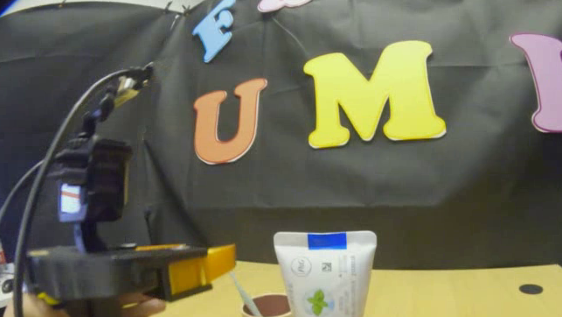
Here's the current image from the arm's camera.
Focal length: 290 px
In camera coordinates, point (365, 103) has a depth of 66.0 centimeters.
Point (186, 26) lies at roughly 127.4 centimeters from the camera.
The range from the camera to point (188, 179) is 90.1 centimeters.
From the lens, point (254, 111) is about 82.7 centimeters away.
By my estimate, point (474, 316) is 27.6 centimeters from the camera.
Point (534, 208) has a depth from the camera of 39.7 centimeters.
In this image, the depth of point (342, 200) is roughly 62.3 centimeters.
A straight line from point (474, 316) to point (188, 179) would be 87.8 centimeters long.
